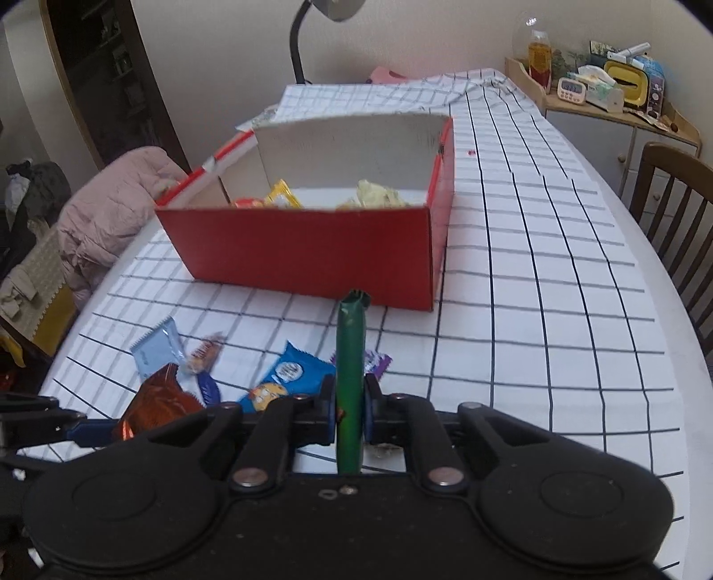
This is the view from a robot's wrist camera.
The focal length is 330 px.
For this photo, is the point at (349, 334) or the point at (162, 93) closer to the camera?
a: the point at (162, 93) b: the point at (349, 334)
b
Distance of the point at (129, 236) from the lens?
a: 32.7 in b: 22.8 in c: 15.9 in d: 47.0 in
a
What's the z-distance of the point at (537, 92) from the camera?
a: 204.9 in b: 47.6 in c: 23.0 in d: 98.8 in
c
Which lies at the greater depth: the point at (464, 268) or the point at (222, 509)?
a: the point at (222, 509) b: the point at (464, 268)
b
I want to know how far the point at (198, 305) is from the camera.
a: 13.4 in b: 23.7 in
a
